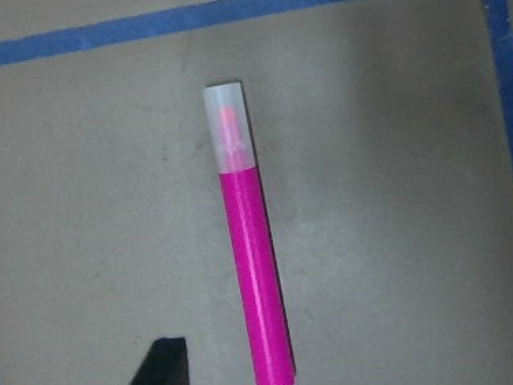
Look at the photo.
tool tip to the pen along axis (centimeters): 9.5
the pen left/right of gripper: left
